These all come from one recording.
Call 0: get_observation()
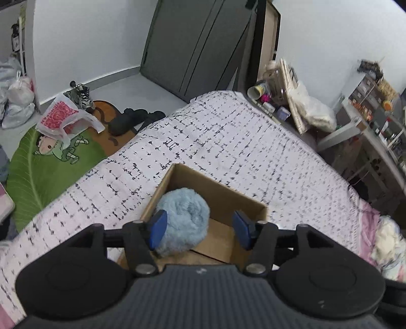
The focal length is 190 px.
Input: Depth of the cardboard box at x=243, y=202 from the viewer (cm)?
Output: 27.0 centimetres.
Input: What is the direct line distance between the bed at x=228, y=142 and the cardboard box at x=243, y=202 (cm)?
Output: 23.6 centimetres.
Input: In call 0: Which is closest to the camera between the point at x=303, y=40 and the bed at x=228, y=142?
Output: The bed at x=228, y=142.
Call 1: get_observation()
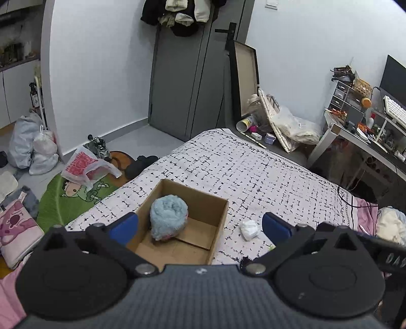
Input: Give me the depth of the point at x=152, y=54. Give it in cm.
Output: 138.4 centimetres.
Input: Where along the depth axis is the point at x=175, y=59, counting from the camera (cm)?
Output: 132.5 centimetres.
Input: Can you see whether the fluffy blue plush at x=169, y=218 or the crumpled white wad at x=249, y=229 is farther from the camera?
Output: The crumpled white wad.
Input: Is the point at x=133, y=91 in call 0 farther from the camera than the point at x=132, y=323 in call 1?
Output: Yes.
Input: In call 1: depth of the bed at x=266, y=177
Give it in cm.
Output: 61.7 centimetres.
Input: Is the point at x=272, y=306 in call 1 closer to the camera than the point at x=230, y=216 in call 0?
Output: Yes.
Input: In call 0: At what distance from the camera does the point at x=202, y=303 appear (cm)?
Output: 4.4 centimetres.
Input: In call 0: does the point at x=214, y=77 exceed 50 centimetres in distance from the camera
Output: Yes.
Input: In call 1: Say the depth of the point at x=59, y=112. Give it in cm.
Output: 94.1 centimetres.
